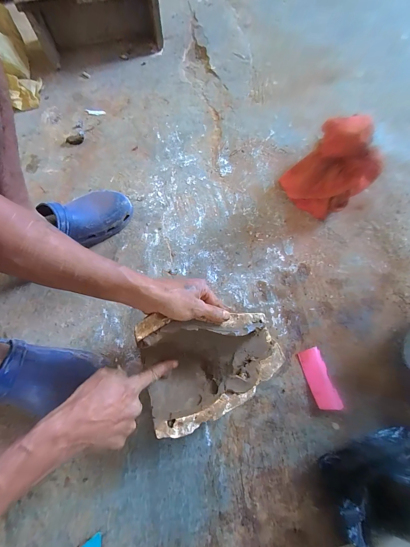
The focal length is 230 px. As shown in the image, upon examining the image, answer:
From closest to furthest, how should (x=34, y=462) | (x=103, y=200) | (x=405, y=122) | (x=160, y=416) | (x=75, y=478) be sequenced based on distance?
(x=34, y=462) < (x=160, y=416) < (x=75, y=478) < (x=103, y=200) < (x=405, y=122)

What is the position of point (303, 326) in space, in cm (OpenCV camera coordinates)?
(19.9, 10.8, 47.4)

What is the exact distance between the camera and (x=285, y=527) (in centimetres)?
37.7

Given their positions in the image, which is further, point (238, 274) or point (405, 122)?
point (405, 122)

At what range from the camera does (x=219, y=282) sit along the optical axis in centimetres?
51.1

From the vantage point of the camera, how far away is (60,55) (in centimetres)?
73.8

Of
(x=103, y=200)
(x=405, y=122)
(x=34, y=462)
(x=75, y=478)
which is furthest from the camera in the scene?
(x=405, y=122)

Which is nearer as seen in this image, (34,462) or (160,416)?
(34,462)

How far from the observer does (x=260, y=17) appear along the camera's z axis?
74.3 cm

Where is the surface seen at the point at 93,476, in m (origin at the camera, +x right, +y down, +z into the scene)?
(-0.188, 0.343, 0.397)

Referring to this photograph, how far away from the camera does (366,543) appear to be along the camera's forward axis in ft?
1.112

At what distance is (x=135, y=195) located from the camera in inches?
22.98

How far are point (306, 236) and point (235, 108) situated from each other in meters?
0.429

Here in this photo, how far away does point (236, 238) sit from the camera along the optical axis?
1.792 feet

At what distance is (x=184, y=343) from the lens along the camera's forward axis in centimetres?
42.4

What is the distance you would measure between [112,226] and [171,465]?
47.0 centimetres

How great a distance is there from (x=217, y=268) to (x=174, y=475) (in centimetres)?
38.3

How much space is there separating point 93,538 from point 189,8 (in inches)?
56.51

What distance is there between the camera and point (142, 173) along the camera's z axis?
601 millimetres

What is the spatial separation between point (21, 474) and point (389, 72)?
119.3 centimetres

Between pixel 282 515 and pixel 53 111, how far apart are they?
1.070 m

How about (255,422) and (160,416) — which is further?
(255,422)

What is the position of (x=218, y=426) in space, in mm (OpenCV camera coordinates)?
(25, 275, 423)
